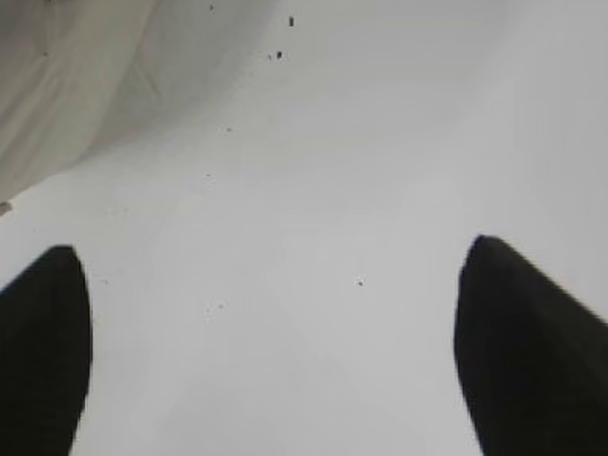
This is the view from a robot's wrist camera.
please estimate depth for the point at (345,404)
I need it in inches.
~11 in
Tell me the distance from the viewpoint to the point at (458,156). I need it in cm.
~25 cm
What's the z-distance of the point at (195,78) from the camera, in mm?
~264 mm
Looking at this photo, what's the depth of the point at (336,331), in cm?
~28 cm
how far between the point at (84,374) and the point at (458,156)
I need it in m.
~0.16 m
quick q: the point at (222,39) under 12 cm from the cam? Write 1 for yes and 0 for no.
0
